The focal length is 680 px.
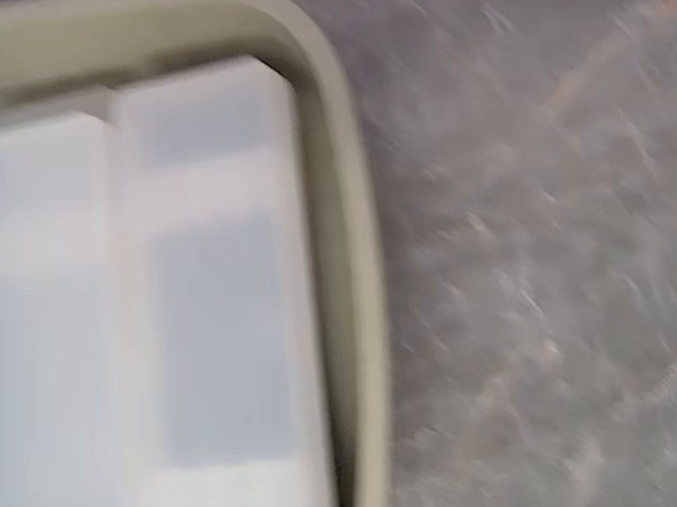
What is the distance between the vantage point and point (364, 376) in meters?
0.23

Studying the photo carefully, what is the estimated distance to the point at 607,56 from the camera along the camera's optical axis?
0.930 feet

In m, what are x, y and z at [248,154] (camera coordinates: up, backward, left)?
(0.035, -0.255, 0.033)

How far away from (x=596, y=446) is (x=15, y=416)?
22.9 centimetres

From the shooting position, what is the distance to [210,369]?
24.5 centimetres

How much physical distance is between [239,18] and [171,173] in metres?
0.06

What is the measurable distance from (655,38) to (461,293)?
5.16 inches

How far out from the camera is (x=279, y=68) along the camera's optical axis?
0.28 m

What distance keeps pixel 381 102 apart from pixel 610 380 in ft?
0.48

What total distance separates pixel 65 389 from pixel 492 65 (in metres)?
0.22

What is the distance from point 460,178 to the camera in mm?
291

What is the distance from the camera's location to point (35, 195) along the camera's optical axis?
286 millimetres

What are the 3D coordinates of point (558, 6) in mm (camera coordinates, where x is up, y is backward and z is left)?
(102, -291, -98)

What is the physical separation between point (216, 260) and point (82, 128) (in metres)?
0.09

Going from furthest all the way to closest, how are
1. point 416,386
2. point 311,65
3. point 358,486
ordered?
point 416,386 > point 311,65 > point 358,486

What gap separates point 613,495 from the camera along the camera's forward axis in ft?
0.85

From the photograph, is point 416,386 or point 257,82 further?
point 416,386

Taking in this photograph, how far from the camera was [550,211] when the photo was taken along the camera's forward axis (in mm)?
280

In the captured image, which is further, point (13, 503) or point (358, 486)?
point (13, 503)

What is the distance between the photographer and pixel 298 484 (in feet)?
0.75

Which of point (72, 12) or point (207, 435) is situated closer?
point (207, 435)

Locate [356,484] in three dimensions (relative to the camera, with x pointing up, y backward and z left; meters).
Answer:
(-0.076, -0.243, -0.007)

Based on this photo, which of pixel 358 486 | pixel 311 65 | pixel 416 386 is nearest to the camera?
pixel 358 486
